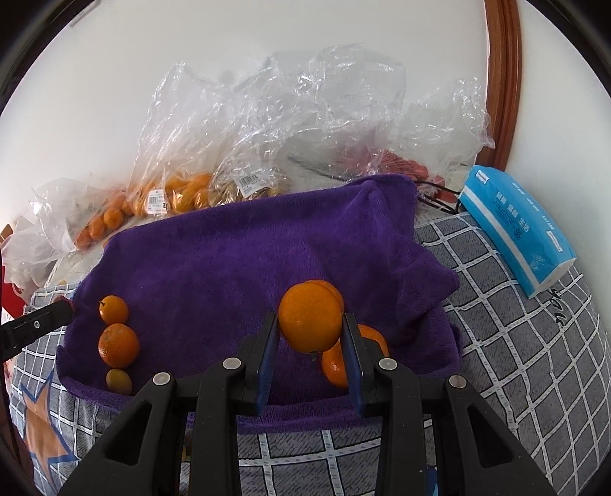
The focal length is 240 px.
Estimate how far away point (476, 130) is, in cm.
25.3
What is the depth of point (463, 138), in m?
0.28
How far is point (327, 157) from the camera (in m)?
0.26
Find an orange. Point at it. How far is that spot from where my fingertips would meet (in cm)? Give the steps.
Where the fingertips would meet: pixel (311, 324), depth ~ 12.9 cm
Orange: pixel (308, 310), depth ~ 10.4 cm
Forward = object depth - fingertip depth = 10.4 - 12.9 = -2.5 cm
Right of the fingertips ~ -0.2 cm
Down from the fingertips ~ -1.4 cm
Distance = sqrt(forward**2 + right**2 + down**2) = sqrt((-2.5)**2 + (-0.2)**2 + (-1.4)**2) = 2.9 cm
